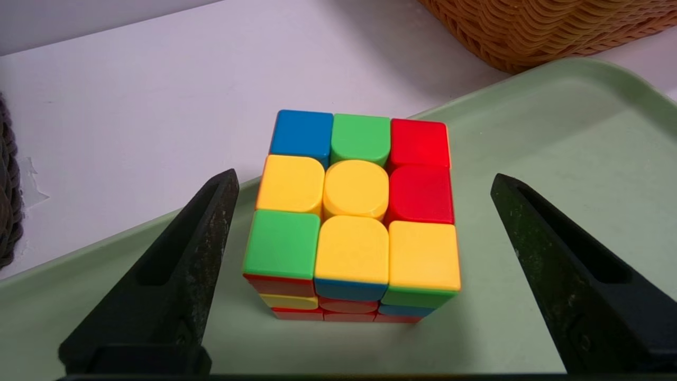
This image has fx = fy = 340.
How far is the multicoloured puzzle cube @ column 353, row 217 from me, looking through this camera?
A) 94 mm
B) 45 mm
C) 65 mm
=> A
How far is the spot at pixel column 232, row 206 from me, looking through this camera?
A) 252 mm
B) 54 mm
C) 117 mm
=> C
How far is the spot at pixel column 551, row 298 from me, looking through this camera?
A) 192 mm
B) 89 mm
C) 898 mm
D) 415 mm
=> B
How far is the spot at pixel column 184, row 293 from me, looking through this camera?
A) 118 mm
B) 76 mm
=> B
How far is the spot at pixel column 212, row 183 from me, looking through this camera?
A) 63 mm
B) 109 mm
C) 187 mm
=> B
